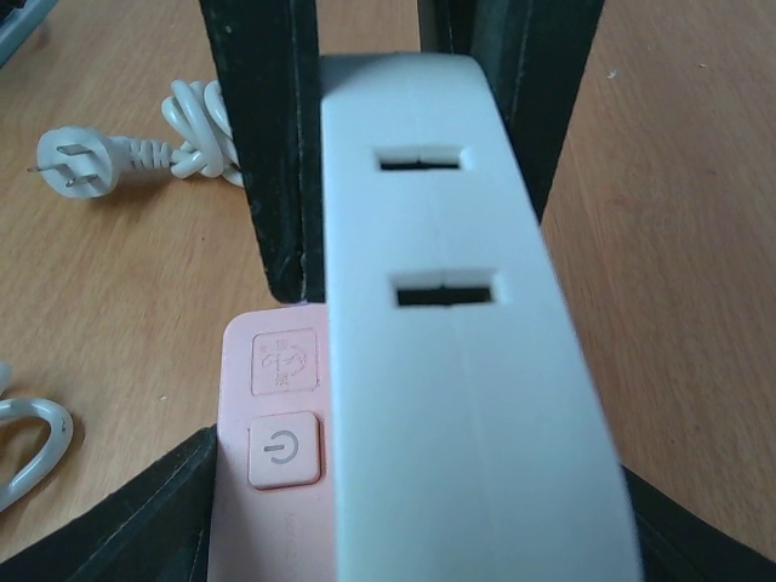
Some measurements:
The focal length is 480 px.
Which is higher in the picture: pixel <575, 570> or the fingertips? the fingertips
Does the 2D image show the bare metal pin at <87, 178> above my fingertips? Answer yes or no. yes
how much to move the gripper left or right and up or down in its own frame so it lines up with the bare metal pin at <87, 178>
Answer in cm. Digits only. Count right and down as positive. -14.0, -2.2
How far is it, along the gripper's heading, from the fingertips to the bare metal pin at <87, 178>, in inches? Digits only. 5.8
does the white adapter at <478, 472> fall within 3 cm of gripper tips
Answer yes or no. no
